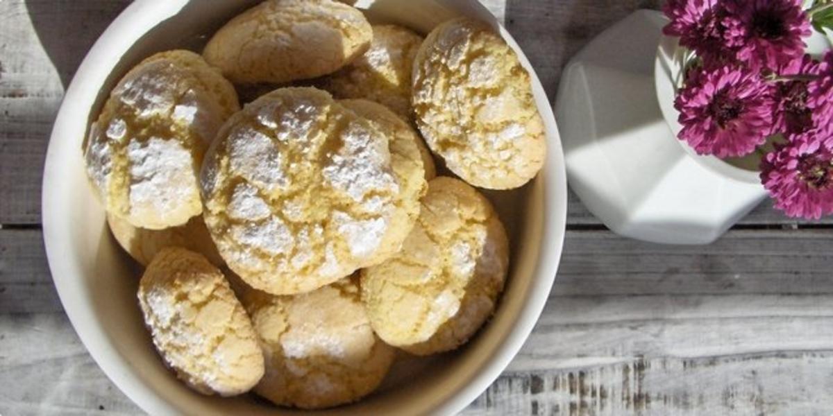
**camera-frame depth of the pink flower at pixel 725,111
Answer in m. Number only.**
0.399

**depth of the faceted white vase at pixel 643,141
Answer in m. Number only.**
0.488

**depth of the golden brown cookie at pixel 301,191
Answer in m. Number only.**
0.432

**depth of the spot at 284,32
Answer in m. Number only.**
0.455

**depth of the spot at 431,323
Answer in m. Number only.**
0.457

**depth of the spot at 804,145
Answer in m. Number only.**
0.395

